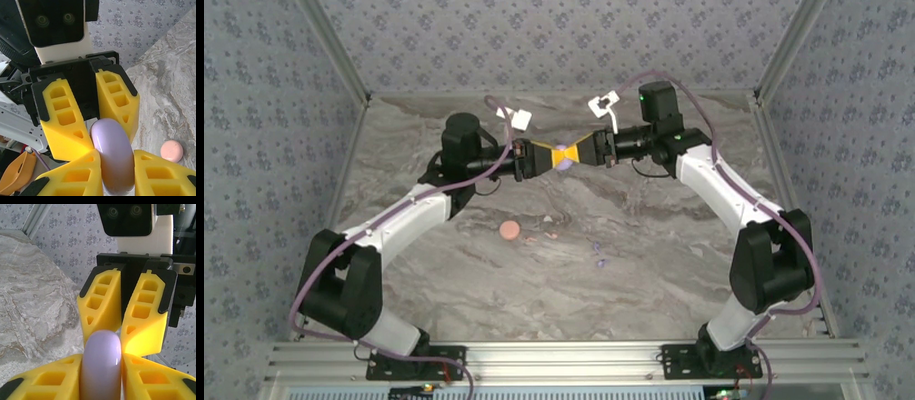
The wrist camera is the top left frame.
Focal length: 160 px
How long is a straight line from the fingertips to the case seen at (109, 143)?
Approx. 1.6 cm
